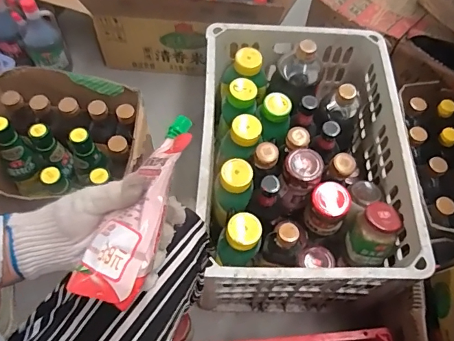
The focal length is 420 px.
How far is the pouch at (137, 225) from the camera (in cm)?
36.0
